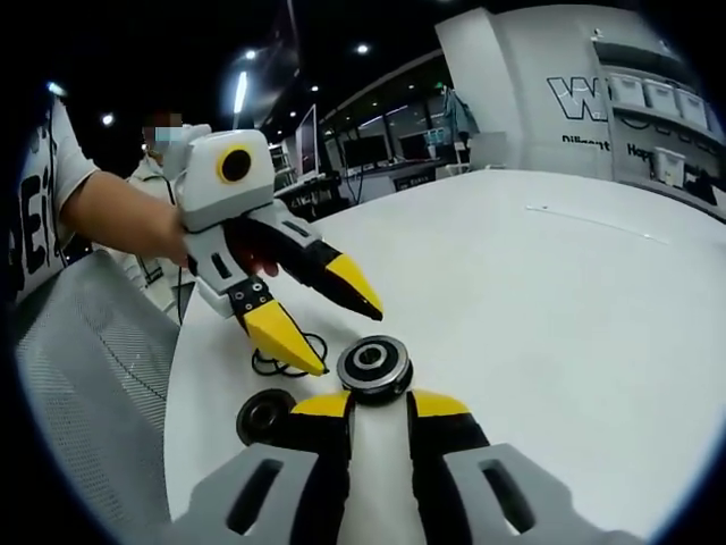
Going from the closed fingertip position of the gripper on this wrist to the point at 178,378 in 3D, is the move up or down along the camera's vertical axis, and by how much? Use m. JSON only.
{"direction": "down", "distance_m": 0.041}

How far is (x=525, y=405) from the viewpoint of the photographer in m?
0.093

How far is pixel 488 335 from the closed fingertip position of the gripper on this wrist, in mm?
81

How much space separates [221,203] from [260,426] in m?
0.142

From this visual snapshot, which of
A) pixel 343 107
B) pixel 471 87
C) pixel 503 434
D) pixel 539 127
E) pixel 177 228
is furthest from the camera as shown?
pixel 343 107

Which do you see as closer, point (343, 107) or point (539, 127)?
point (539, 127)

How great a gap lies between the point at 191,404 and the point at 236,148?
0.204m

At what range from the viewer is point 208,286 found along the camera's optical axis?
0.119 metres

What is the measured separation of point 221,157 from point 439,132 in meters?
2.791

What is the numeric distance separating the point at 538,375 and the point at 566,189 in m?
0.624

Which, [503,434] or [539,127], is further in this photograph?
[539,127]

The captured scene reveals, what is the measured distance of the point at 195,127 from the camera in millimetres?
117

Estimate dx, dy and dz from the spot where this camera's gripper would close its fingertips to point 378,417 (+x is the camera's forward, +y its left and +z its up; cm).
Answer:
(-1.0, 0.1, -1.4)

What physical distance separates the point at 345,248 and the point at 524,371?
308 millimetres

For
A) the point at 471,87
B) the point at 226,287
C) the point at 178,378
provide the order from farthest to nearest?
the point at 471,87
the point at 178,378
the point at 226,287

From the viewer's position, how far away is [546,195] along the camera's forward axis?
41.7 cm

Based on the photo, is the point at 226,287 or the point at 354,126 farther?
the point at 354,126

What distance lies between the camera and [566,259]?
0.194 meters

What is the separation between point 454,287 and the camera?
0.682ft

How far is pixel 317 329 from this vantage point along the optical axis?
0.202 metres

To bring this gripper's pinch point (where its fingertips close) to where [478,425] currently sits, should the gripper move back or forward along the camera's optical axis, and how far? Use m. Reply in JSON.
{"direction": "back", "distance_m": 0.055}

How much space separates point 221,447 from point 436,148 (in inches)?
112.35

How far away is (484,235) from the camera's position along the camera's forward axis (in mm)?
293

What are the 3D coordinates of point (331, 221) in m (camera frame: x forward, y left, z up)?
(0.573, 0.100, 0.139)

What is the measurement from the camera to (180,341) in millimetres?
236

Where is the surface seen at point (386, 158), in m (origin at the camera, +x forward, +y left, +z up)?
(2.731, -0.167, 1.496)

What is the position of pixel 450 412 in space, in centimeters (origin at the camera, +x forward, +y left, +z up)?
(8.0, -3.1, -5.3)
